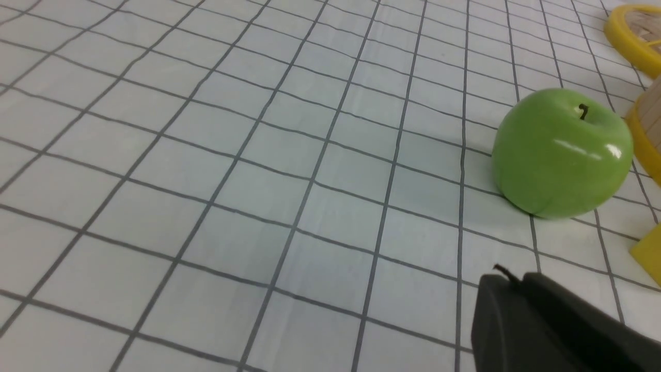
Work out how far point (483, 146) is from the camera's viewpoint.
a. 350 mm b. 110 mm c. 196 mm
a
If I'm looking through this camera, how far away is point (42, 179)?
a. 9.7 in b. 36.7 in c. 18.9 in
a
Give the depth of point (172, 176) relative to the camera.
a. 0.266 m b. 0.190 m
a
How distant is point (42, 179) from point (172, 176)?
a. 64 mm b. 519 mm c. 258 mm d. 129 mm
a
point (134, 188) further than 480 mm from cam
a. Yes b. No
b
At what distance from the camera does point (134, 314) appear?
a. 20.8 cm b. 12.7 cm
a
